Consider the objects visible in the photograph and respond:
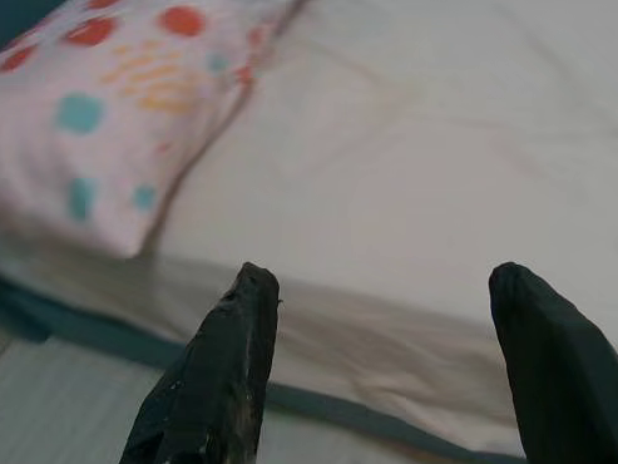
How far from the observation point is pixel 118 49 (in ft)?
1.973

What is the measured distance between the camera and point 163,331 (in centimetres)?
70.3

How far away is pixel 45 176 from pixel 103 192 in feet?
0.211

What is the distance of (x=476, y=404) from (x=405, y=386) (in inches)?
3.05

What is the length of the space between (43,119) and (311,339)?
36.5 centimetres

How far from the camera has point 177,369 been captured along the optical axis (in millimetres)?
73

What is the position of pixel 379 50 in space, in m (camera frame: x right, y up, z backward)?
(0.109, 0.278, -0.791)

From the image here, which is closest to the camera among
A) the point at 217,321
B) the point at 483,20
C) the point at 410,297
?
the point at 217,321

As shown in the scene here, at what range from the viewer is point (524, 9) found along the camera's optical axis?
81.1cm

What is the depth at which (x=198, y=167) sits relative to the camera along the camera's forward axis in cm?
66.7

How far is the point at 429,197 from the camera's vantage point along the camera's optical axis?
0.569 meters

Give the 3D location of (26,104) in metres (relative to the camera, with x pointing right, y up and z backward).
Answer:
(-0.297, 0.134, -0.556)

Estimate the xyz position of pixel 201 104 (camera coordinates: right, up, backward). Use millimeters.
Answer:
(-132, 157, -644)

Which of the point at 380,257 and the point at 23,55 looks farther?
the point at 23,55

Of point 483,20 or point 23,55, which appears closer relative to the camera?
point 23,55

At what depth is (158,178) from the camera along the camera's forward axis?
57.1 cm

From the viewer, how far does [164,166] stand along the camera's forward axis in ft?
1.914

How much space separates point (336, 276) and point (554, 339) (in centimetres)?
44.8

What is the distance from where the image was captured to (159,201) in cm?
57.4

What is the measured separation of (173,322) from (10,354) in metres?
0.572

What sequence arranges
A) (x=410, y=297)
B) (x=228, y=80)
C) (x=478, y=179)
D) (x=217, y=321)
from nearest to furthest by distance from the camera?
(x=217, y=321) < (x=410, y=297) < (x=478, y=179) < (x=228, y=80)

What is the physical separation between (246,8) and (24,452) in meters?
0.818

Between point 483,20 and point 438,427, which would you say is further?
point 483,20
